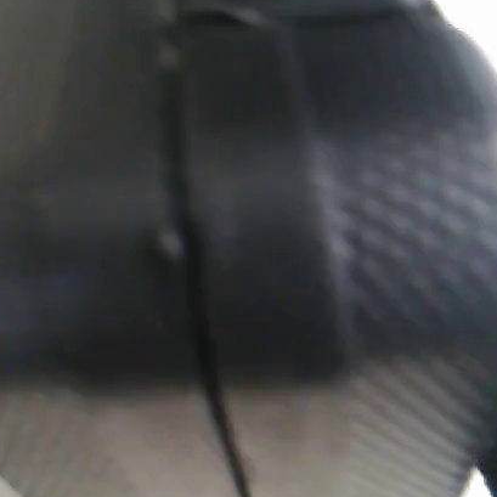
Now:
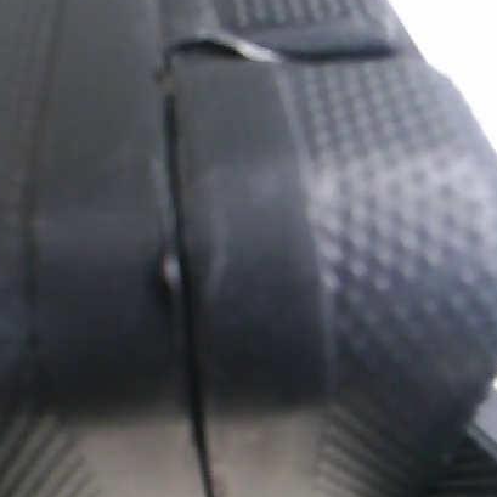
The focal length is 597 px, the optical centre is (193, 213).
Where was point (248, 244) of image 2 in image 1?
moved
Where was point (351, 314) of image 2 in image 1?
moved
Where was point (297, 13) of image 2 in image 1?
moved
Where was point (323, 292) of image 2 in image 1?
moved
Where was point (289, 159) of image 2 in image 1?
moved
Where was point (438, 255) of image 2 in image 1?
moved
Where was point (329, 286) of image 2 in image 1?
moved
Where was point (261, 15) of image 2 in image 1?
moved
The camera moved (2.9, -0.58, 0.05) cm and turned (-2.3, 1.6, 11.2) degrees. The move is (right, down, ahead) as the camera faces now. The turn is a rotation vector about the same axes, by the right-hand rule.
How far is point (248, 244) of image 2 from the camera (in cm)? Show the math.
Same point in image 1: it moved, so can't triangulate
Depth ≈ 5.0 cm
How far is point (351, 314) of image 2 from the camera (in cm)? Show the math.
Same point in image 1: it moved, so can't triangulate
Depth ≈ 5.3 cm
